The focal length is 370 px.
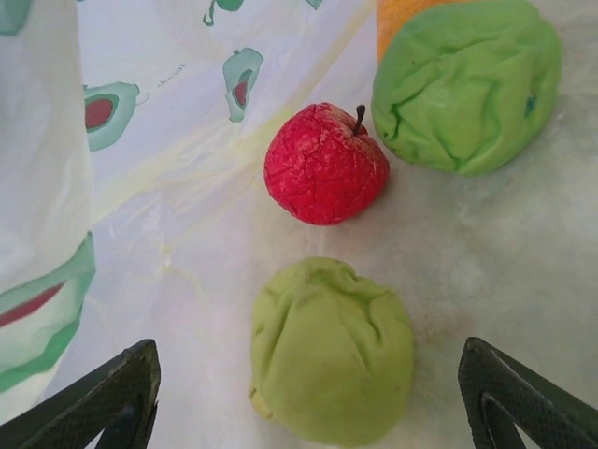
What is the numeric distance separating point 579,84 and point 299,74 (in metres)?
0.258

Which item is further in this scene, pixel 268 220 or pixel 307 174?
pixel 268 220

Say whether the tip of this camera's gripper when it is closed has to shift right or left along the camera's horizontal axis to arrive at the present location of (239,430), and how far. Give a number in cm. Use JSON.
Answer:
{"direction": "left", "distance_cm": 3.7}

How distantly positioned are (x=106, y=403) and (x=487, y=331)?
0.420ft

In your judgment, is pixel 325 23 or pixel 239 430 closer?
pixel 239 430

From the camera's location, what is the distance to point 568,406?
6.0 cm

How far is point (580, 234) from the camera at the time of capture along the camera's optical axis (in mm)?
132

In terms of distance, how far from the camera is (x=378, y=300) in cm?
14.3

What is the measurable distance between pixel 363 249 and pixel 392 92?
0.277 ft

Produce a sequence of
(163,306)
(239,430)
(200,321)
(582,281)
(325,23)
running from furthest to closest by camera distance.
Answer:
(325,23) → (163,306) → (200,321) → (239,430) → (582,281)

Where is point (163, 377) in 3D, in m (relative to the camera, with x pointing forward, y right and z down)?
(0.278, -0.107, 0.117)

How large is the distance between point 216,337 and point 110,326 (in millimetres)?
207

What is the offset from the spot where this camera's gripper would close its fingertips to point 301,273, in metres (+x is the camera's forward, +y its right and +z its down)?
(0.047, -0.003, -0.016)

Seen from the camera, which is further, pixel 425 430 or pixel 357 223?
pixel 357 223

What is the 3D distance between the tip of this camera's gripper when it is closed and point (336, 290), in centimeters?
4.8

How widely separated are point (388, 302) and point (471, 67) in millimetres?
92

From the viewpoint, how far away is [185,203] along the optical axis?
41.4cm

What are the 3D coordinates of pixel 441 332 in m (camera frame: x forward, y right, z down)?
(0.150, 0.057, 0.044)

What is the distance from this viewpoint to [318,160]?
0.558ft

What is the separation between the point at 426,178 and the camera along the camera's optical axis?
193mm

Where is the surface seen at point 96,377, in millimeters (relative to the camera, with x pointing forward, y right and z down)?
(72, -41, 30)

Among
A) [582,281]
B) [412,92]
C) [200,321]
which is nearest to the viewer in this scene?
[582,281]

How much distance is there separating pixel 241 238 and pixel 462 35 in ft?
0.689

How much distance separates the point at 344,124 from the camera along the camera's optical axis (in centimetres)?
18.3

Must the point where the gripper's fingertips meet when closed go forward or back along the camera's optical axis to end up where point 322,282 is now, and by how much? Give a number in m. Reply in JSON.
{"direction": "forward", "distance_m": 0.045}

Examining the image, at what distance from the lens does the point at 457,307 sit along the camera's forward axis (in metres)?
0.150

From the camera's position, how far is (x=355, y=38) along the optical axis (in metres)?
0.322
